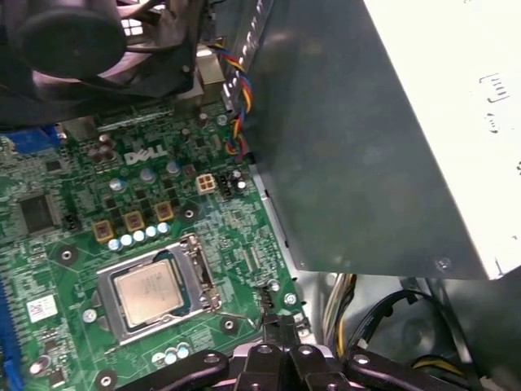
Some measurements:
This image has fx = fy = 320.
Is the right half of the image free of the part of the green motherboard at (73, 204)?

Yes

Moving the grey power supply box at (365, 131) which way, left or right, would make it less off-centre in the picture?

Left

